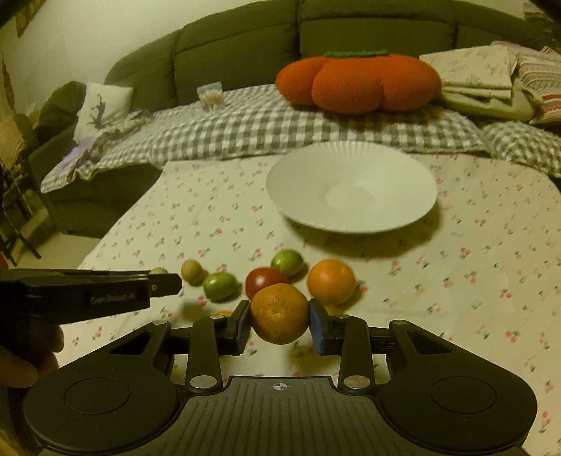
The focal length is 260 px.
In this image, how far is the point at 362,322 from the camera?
92 millimetres

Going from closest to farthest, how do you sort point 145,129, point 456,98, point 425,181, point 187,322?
point 187,322 → point 425,181 → point 456,98 → point 145,129

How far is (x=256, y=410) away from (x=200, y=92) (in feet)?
2.521

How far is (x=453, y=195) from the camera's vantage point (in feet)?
1.004

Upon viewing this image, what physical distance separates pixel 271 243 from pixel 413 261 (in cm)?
15.7

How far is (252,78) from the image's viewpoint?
2.799 feet

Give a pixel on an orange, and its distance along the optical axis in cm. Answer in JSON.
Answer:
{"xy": [279, 313], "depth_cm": 12.2}

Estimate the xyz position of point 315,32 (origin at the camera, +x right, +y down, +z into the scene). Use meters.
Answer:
(0.123, -0.773, 0.727)

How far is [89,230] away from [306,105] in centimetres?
108.3

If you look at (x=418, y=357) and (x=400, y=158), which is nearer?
(x=418, y=357)

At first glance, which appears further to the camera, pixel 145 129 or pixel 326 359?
pixel 145 129

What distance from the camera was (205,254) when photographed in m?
0.308

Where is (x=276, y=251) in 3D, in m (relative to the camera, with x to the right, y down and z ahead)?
(-0.006, 0.010, 0.287)

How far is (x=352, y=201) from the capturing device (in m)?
0.324

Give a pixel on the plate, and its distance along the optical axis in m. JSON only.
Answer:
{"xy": [298, 196], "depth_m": 0.320}

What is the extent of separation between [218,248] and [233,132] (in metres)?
0.289

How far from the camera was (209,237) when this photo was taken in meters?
0.331

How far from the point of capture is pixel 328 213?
306 millimetres

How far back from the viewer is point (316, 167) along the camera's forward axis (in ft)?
1.178
